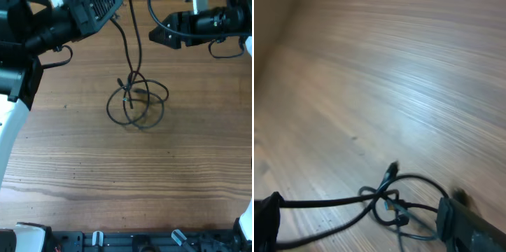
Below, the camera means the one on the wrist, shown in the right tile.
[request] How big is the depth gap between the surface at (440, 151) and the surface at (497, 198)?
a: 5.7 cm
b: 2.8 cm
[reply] a
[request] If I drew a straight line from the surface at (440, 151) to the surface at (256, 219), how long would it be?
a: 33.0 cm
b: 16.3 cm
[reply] a
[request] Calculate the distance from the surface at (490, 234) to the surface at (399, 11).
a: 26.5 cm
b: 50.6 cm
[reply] b
